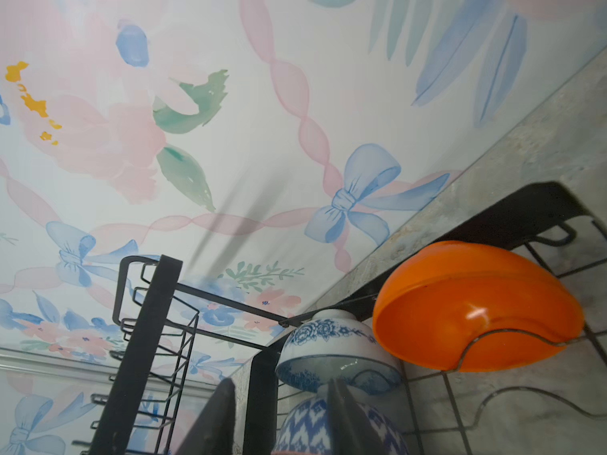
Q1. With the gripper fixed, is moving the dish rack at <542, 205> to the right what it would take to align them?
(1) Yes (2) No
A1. 2

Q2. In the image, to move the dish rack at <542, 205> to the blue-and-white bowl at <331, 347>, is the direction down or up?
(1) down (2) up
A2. 1

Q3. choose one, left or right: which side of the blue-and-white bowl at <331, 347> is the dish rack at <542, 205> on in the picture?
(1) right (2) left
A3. 1

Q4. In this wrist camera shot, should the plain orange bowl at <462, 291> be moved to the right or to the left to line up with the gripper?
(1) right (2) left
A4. 2

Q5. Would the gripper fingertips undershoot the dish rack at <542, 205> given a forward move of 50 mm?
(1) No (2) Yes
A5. 2

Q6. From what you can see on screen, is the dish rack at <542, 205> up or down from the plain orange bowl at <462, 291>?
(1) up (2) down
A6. 1

